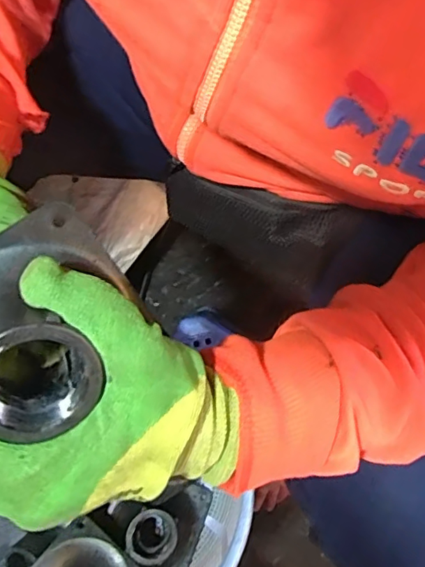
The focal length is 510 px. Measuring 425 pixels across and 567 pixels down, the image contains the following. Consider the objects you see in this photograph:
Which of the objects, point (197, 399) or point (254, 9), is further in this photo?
point (197, 399)

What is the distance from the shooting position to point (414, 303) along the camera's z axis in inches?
10.45

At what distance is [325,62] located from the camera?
0.610 feet

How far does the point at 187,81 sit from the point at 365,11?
104 millimetres

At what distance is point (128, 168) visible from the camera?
17.61 inches

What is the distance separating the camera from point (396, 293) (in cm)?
28.4

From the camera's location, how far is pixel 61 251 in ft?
0.746

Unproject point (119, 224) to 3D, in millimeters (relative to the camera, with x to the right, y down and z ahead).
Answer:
(-157, -105, 897)

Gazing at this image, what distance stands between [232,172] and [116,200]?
50.4cm

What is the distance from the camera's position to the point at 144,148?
0.438m

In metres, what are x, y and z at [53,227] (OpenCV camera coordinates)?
(-0.067, -0.025, 0.225)

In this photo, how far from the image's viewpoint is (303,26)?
0.594 feet

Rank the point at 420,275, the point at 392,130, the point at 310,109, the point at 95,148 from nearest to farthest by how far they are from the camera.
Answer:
the point at 392,130, the point at 310,109, the point at 420,275, the point at 95,148

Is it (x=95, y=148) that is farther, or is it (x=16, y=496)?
(x=95, y=148)

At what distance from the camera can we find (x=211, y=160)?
1.122ft

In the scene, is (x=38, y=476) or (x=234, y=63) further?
(x=234, y=63)

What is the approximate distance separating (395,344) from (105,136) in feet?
0.978

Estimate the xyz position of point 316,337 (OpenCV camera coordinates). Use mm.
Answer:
(54, 28, 261)

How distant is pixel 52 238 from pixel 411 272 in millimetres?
209

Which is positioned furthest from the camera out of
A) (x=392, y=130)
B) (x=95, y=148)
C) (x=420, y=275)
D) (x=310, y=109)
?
(x=95, y=148)

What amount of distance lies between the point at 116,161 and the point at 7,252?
0.241 meters

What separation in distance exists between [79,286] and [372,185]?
13.3 cm

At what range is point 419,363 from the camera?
0.247 meters
